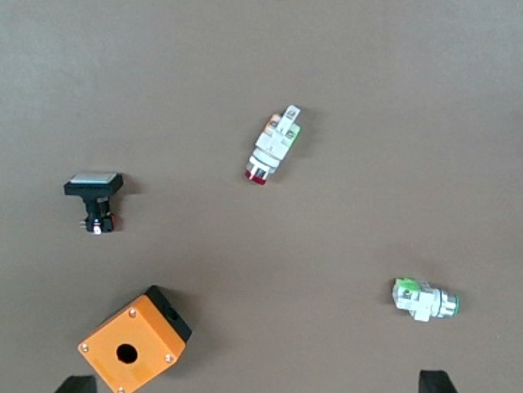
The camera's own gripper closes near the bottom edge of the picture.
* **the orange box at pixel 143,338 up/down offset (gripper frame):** down: 126 millimetres
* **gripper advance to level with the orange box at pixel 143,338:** 359 millimetres
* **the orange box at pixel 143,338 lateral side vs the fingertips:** left
